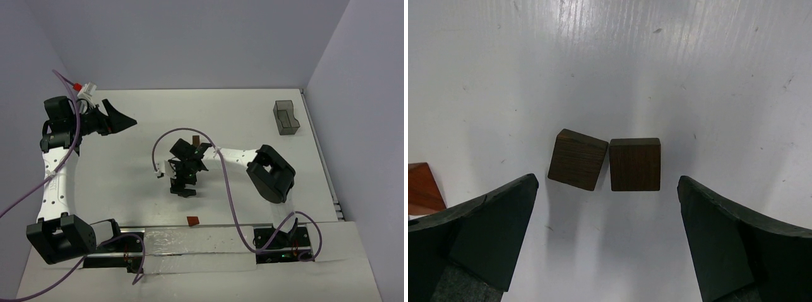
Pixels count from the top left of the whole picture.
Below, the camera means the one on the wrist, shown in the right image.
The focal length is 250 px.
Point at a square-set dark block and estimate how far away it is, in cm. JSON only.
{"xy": [635, 165], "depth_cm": 14.4}
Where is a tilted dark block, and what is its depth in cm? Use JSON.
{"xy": [577, 160], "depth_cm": 14.7}
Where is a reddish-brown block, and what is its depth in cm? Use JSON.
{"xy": [420, 189], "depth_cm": 16.8}
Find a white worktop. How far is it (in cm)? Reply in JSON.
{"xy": [692, 63], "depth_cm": 13.5}
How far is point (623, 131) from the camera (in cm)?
15.1
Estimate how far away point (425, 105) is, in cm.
15.5
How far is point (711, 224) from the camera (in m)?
0.10
